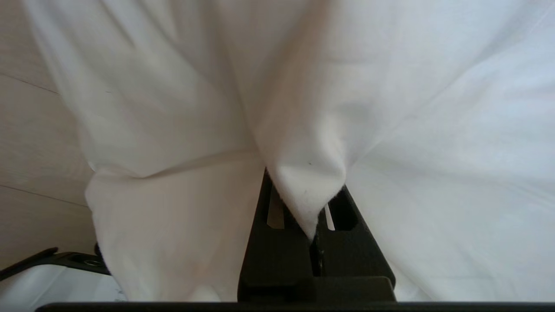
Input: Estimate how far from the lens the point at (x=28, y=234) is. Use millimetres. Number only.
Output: 532
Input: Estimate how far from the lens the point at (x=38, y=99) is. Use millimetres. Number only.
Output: 555
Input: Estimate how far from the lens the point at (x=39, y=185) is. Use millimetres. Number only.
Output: 541
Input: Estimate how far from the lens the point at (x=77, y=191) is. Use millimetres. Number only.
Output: 557
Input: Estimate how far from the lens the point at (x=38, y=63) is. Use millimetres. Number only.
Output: 563
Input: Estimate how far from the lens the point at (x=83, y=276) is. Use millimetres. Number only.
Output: 346
